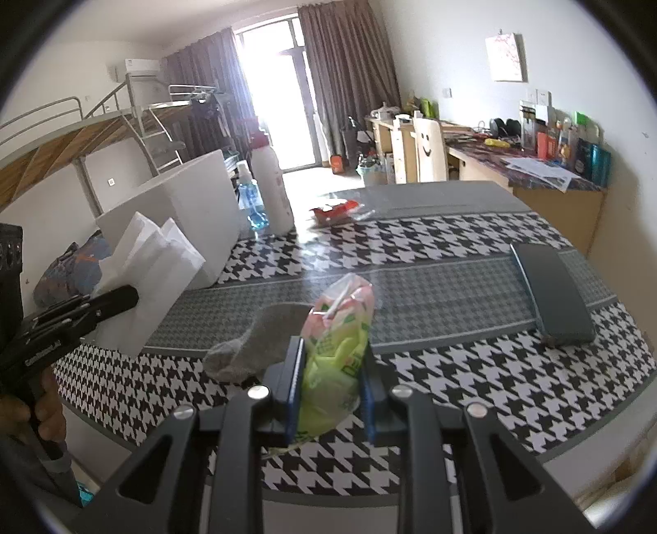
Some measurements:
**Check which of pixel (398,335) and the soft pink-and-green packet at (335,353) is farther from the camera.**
Pixel (398,335)

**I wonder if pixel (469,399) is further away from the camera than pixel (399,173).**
Nope

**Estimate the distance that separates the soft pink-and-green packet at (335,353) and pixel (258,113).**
3.97 metres

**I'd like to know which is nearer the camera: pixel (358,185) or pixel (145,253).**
Pixel (145,253)

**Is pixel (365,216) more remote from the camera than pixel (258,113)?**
Nope

